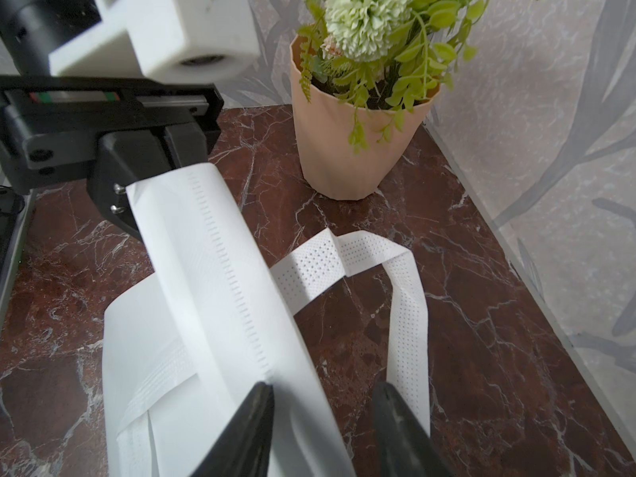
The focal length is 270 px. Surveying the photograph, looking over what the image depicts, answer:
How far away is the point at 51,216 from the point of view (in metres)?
0.393

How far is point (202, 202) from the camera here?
0.121 m

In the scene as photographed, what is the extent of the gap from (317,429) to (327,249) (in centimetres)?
7.0

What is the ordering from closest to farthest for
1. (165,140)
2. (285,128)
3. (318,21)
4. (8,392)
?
(165,140) < (318,21) < (8,392) < (285,128)

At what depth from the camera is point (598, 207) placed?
35.0 centimetres

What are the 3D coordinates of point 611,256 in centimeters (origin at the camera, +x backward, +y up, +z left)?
(-34.5, -2.2, -38.7)

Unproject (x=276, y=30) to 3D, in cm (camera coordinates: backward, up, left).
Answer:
(-52.0, 37.5, 7.9)

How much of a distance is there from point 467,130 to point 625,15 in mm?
238

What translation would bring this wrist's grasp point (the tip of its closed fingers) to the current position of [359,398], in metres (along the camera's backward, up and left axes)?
(-0.228, -0.130, -0.049)

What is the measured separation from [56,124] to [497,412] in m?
0.467

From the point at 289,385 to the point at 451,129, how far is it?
2.020 feet

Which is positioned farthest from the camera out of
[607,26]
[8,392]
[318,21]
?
[607,26]

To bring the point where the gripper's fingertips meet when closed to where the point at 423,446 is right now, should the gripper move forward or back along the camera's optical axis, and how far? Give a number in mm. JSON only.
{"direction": "back", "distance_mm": 32}

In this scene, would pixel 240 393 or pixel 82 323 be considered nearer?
pixel 240 393

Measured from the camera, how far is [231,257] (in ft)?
0.370

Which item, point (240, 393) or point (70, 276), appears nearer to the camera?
point (240, 393)

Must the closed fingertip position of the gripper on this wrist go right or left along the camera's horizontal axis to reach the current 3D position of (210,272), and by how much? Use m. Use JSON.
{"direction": "left", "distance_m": 0.046}

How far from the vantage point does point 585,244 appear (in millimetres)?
370

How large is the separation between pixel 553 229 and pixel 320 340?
0.390 m

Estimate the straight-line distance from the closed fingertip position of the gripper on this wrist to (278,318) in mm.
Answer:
30

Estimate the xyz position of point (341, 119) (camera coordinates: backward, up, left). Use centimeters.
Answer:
(-31.2, 12.9, -2.8)

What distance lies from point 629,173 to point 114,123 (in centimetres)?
50.8

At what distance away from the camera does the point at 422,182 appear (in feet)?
1.662

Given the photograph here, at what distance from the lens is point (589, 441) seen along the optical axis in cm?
32.5

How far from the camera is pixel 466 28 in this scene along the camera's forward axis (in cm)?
22.4

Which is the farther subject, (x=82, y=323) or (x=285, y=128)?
(x=285, y=128)

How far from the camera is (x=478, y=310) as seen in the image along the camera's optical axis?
0.393 metres
